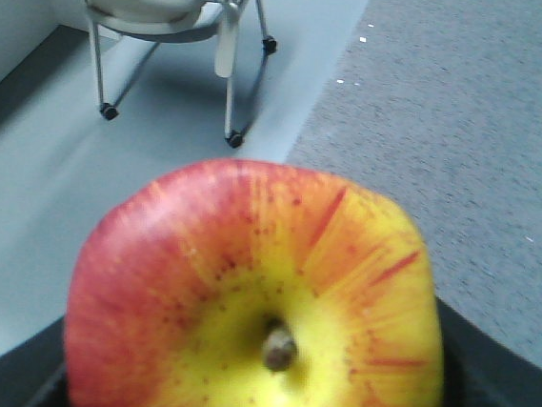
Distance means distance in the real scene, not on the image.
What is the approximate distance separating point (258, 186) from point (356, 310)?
0.026 meters

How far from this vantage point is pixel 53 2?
6.376 ft

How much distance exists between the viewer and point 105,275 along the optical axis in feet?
0.253

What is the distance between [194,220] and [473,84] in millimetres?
602

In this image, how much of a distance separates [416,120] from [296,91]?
1.235m

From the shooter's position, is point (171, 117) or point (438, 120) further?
point (171, 117)

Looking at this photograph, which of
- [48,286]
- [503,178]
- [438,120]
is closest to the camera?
[503,178]

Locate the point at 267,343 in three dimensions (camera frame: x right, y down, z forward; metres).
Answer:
(-0.001, 0.024, 0.083)

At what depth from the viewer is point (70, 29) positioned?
2014mm

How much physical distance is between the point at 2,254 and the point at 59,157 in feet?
1.239

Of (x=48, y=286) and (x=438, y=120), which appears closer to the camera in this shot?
(x=438, y=120)

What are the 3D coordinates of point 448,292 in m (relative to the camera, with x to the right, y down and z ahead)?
(0.166, 0.083, 0.448)

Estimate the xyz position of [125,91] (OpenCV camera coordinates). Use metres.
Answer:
(-0.561, -0.433, 1.798)

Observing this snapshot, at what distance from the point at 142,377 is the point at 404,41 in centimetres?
65.7

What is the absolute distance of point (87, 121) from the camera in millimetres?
1720

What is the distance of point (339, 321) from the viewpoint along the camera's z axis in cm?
7.9

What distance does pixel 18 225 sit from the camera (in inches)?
58.83

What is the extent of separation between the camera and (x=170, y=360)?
7.6 centimetres

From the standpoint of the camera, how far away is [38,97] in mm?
1801

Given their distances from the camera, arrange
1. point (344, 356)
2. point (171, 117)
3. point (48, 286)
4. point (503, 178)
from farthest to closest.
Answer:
1. point (171, 117)
2. point (48, 286)
3. point (503, 178)
4. point (344, 356)

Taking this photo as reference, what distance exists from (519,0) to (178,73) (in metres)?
1.381

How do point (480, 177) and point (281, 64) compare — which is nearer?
point (480, 177)

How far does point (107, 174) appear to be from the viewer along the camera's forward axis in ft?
5.194
